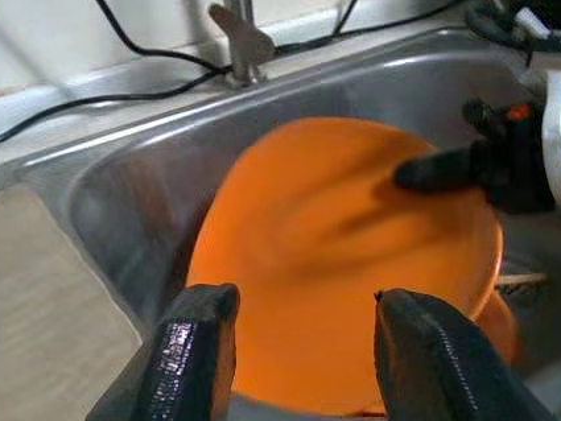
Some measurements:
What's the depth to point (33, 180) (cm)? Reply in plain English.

Depth: 39.6 centimetres.

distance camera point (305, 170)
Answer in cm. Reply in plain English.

Depth: 44.8 centimetres.

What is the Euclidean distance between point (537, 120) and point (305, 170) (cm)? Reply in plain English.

I'd say 18.6 centimetres.

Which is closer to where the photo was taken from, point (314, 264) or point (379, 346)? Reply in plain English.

Point (379, 346) is closest.

